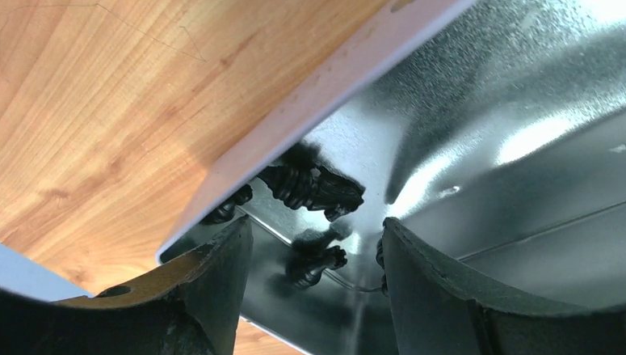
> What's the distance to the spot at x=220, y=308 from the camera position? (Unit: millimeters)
About 98 millimeters.
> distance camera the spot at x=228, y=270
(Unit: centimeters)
The depth is 10.9 centimeters.
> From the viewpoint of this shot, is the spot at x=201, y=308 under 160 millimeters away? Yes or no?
Yes.
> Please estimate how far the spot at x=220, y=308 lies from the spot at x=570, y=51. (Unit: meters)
Somewhere around 0.125 meters.
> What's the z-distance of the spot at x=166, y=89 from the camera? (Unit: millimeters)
Looks like 140 millimeters.
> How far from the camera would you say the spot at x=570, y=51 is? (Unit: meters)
I'd estimate 0.099 meters.
